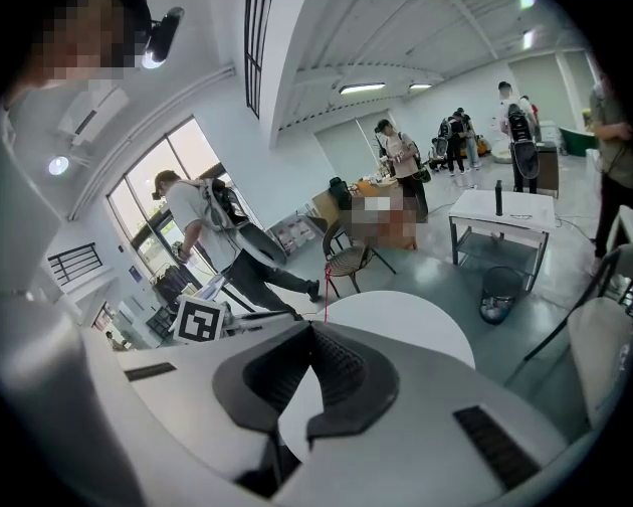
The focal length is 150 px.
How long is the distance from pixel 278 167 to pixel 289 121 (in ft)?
3.971

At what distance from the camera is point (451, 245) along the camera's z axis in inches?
60.50

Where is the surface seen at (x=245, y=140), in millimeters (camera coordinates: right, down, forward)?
(-1783, -2855, 3047)

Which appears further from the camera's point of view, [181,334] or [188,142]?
[188,142]

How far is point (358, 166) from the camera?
14.158ft

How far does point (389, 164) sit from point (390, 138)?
0.402 m

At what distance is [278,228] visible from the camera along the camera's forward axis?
340.1 centimetres

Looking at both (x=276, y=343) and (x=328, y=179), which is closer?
(x=276, y=343)

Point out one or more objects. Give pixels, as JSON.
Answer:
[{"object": "red stick", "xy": [325, 305]}]

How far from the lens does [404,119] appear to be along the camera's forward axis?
3.696 m

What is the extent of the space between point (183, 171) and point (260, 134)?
7.636 ft

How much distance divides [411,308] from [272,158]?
4181mm

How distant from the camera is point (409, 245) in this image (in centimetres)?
184.7

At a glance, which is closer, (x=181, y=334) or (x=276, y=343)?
(x=276, y=343)

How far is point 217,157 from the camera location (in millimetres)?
2969

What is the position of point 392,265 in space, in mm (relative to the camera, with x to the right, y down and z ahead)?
(784, 123, 1473)

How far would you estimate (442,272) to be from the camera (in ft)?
3.522

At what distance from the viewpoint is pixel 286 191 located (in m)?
3.678
